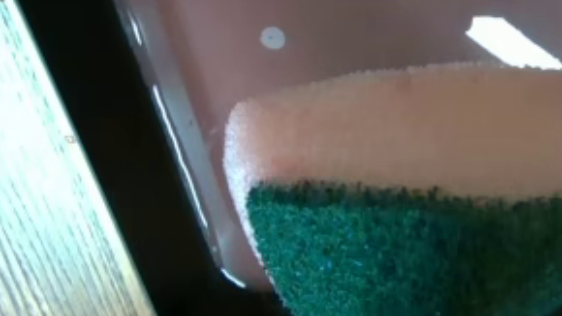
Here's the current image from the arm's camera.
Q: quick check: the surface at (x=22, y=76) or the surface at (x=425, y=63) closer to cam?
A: the surface at (x=425, y=63)
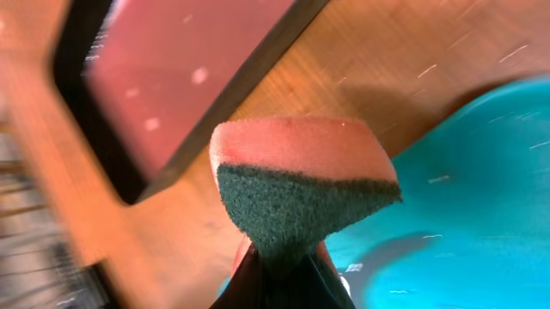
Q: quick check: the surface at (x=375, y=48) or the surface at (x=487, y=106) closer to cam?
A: the surface at (x=487, y=106)
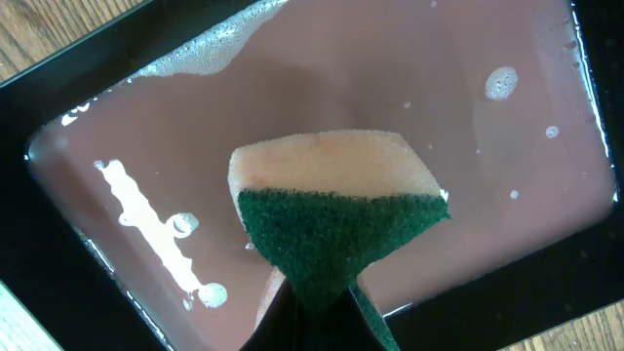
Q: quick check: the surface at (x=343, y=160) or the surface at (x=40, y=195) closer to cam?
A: the surface at (x=343, y=160)
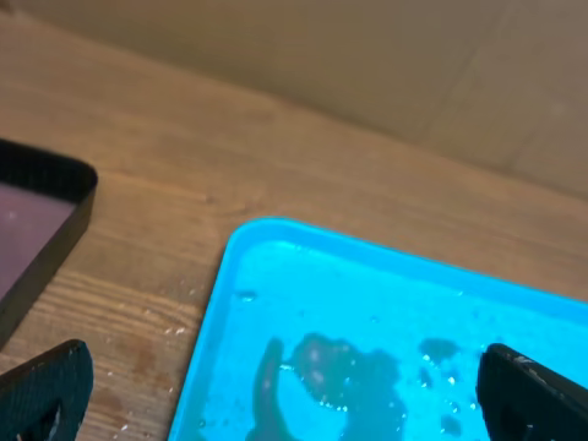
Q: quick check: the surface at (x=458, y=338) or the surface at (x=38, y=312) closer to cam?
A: the surface at (x=38, y=312)
